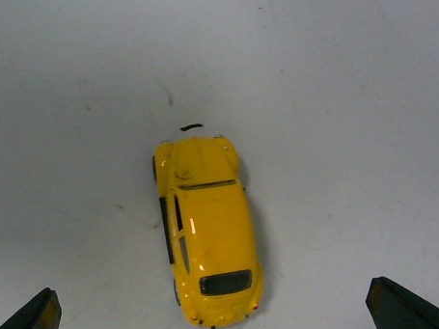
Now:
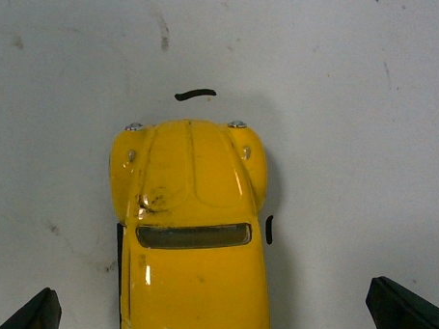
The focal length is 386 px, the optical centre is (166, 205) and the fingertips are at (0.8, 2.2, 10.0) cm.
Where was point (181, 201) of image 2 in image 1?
[197, 172]
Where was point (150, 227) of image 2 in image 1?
[185, 185]
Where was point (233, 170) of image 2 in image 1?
[221, 155]
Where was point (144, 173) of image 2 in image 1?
[176, 161]
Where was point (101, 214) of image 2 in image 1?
[147, 197]
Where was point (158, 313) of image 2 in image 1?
[198, 225]
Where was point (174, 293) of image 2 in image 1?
[203, 212]
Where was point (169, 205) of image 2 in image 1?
[191, 175]
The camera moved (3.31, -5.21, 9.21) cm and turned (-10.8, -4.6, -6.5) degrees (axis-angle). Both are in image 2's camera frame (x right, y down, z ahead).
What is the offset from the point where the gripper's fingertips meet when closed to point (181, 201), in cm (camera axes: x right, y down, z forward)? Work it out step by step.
In image 1: (197, 172)
Lens distortion: small
Corrected for the turn = (197, 172) rotated by (10.8, 4.6, 6.5) degrees = (238, 102)
Disparity in y = 102 - 201 = -99 px
Pixels from centre = 102 - 205 = -103 px
Depth = (focal length × move down - pixels from centre × move ahead) / disparity = (386 × (-5.21) - (-103) × 9.21) / (-99) = (-2011.06 - (-948.63)) / (-99) = -1062.43 / (-99) = 10.7 cm
Right of the camera = (x - centre x) × depth / focal length = (181 - 166) × 10.7 / 386 = 0.4 cm
Down from the camera = (y - centre y) × depth / focal length = (201 - 205) × 10.7 / 386 = -0.1 cm
From the fingertips = (right, down, depth) - fingertips = (0.4, -0.1, 10.7) - (0.8, 2.2, 10.0) = (-0.4, -2.3, 0.7) cm
Between the fingers? no
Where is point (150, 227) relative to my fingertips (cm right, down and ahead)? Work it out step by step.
In image 1: (185, 185)
Lens distortion: small
Corrected for the turn = (185, 185) rotated by (10.8, 4.6, 6.5) degrees = (224, 114)
Disparity in y = 114 - 227 = -113 px
Pixels from centre = 114 - 205 = -91 px
Depth = (focal length × move down - pixels from centre × move ahead) / disparity = (386 × (-5.21) - (-91) × 9.21) / (-113) = (-2011.06 - (-838.11)) / (-113) = -1172.95 / (-113) = 10.4 cm
Right of the camera = (x - centre x) × depth / focal length = (150 - 166) × 10.4 / 386 = -0.4 cm
Down from the camera = (y - centre y) × depth / focal length = (227 - 205) × 10.4 / 386 = 0.6 cm
From the fingertips = (right, down, depth) - fingertips = (-0.4, 0.6, 10.4) - (0.8, 2.2, 10.0) = (-1.2, -1.6, 0.4) cm
Between the fingers? maybe
